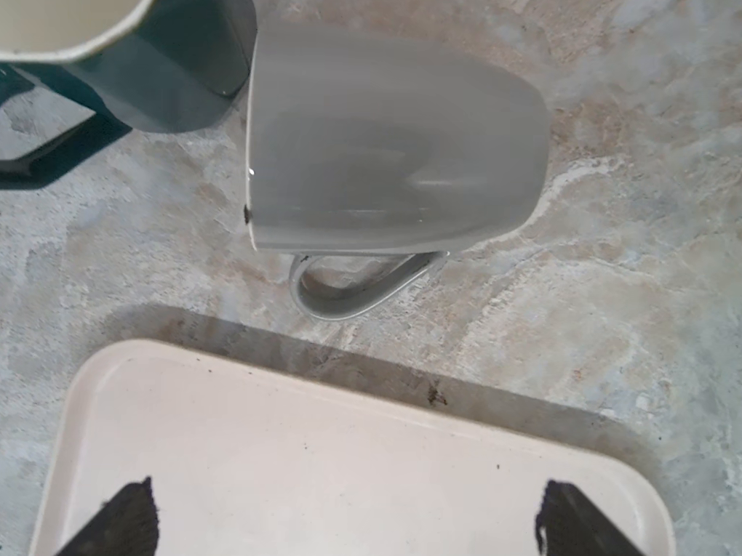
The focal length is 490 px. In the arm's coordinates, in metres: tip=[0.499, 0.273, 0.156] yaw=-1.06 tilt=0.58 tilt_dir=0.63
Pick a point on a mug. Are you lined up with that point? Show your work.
Mug: pixel (396, 155)
Where the gripper would land: (362, 382)
Error right in the image ≈ 0.015 m
Error up in the image ≈ 0.081 m
Image right, in the arm's axes = (cos(yaw), sin(yaw)) = (cos(-1.06), sin(-1.06)) = (0.489, -0.872)
Image up, in the arm's axes = (-sin(yaw), cos(yaw)) = (0.872, 0.489)
Move = error right * image right + error up * image up = 0.015 * (0.489, -0.872) + 0.081 * (0.872, 0.489) = (0.078, 0.027) m
New position = tip + move = (0.499, 0.273) + (0.078, 0.027) = (0.577, 0.300) m
Distance to move = sqrt(0.078^2 + 0.027^2) = 0.083 m
Lined up (within 0.02 m)? 0.083 >= 0.02, so no
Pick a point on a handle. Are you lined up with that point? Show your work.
Handle: pixel (334, 303)
Where the gripper would land: (362, 382)
Error right in the image ≈ -0.012 m
Error up in the image ≈ 0.033 m
Image right, in the arm's axes = (cos(yaw), sin(yaw)) = (cos(-1.06), sin(-1.06)) = (0.489, -0.872)
Image up, in the arm's axes = (-sin(yaw), cos(yaw)) = (0.872, 0.489)
Move = error right * image right + error up * image up = -0.012 * (0.489, -0.872) + 0.033 * (0.872, 0.489) = (0.023, 0.027) m
New position = tip + move = (0.499, 0.273) + (0.023, 0.027) = (0.522, 0.300) m
Distance to move = sqrt(0.023^2 + 0.027^2) = 0.035 m
Lined up (within 0.02 m)? 0.035 >= 0.02, so no
